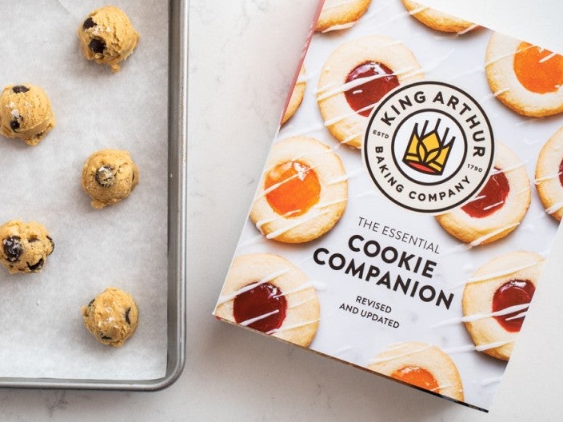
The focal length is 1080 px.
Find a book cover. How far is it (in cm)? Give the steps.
Pixel: (412, 194)
Opposite edges: (351, 364), (473, 25)
Size in pixels = sqrt((473 - 351)^2 + (364 - 25)^2) = 360 px
Real size: about 25.7 cm
Distance from the camera = focal length * real size / size in pixels = 1080 * 25.7 / 360 = 77.1 cm
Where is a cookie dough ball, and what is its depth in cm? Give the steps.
Pixel: (107, 37)
Opposite edges: (100, 8), (117, 70)
Size in pixels = sqrt((117 - 100)^2 + (70 - 8)^2) = 64 px
Real size: about 4.7 cm
Distance from the camera = focal length * real size / size in pixels = 1080 * 4.7 / 64 = 79.3 cm
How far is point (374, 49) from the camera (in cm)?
77.1
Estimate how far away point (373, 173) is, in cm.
76.7
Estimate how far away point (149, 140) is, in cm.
81.0
